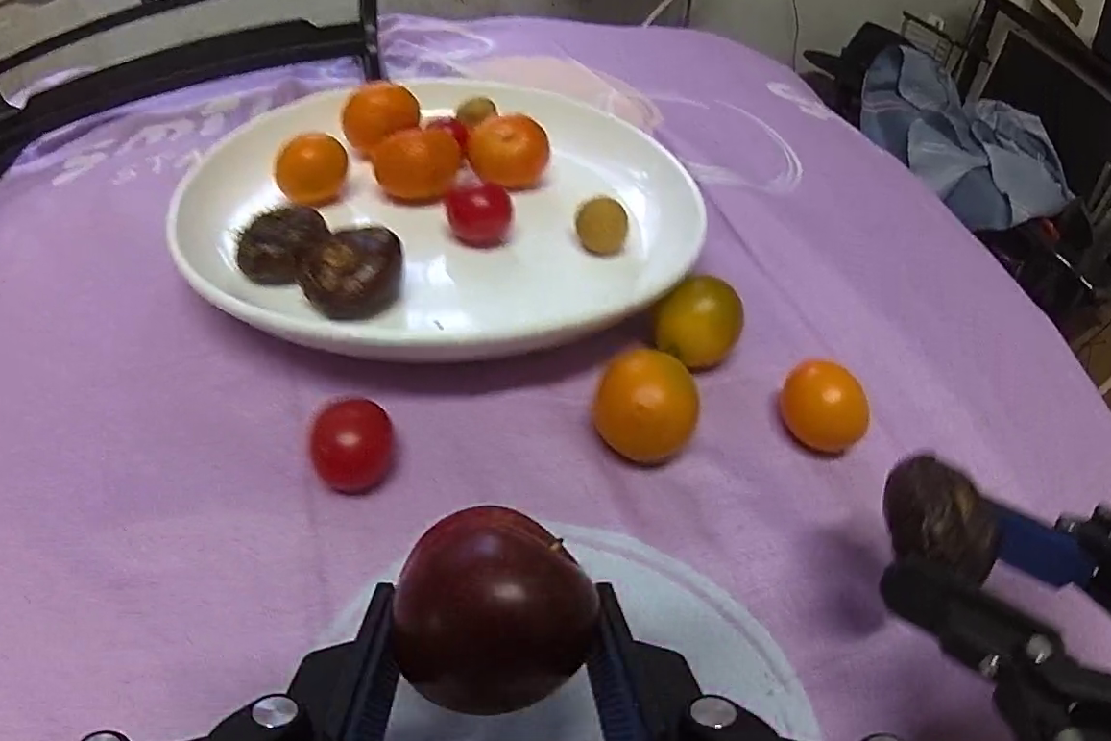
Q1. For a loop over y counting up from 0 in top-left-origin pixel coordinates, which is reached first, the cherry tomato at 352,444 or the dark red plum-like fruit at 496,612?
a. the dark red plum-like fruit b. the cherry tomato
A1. b

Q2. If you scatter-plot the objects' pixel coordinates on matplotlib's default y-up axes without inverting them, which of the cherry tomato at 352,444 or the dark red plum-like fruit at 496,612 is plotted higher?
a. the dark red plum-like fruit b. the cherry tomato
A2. a

